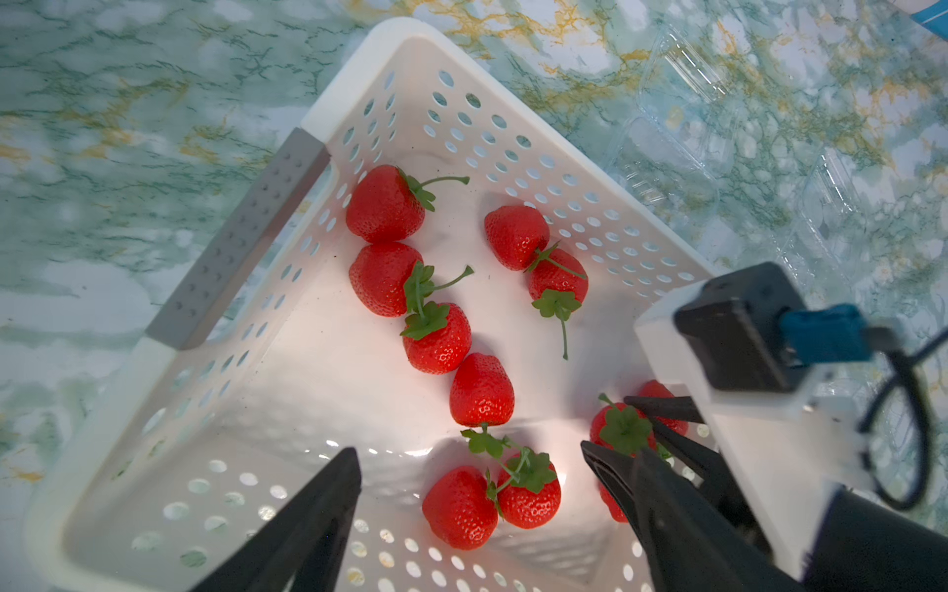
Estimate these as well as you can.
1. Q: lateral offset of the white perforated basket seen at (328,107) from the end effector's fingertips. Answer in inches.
left 2.4
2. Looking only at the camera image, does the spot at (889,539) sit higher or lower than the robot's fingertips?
lower
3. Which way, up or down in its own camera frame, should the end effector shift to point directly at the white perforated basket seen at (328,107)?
up
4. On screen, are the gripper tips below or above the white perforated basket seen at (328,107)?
below
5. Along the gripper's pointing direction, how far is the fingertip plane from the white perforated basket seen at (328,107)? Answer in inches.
3.1
